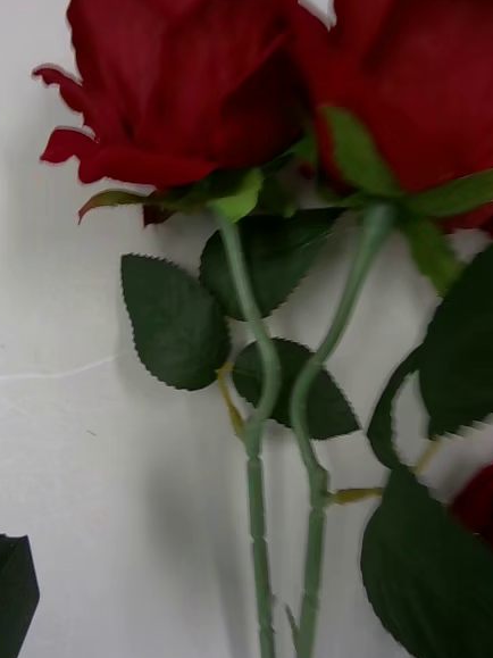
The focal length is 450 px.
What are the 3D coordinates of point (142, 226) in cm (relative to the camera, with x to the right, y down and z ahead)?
(-4.1, -4.0, 17.3)

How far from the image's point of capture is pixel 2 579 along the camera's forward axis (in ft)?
0.287

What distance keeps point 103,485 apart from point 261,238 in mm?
112

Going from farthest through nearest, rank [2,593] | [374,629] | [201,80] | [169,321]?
[374,629] → [169,321] → [201,80] → [2,593]

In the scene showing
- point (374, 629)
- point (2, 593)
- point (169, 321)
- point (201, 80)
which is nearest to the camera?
point (2, 593)

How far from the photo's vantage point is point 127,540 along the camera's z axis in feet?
0.569

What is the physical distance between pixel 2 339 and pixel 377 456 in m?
0.153

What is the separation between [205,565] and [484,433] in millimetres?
130

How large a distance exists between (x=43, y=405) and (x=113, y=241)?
0.225 ft

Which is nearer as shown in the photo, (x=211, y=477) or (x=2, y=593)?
(x=2, y=593)

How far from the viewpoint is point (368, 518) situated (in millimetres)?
187

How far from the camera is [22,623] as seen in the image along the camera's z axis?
96 millimetres

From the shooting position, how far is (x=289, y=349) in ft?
0.571

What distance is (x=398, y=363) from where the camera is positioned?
0.188 metres

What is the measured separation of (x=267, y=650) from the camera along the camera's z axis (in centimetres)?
18.1

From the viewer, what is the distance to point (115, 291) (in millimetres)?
172

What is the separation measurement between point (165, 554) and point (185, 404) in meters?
0.060

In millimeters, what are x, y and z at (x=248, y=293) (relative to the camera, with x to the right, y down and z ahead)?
(0, -12, 145)

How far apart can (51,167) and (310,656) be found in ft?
0.731

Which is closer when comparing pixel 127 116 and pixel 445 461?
pixel 127 116

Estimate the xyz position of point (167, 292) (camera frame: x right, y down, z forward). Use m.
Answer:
(-0.028, -0.013, 0.159)

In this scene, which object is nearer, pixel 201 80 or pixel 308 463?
pixel 201 80

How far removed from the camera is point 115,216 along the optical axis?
0.562 ft
